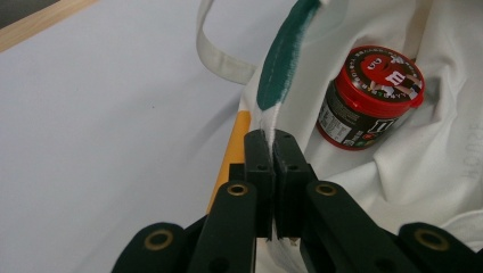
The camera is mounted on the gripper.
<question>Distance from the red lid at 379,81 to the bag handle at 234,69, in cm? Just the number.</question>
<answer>13.8</answer>
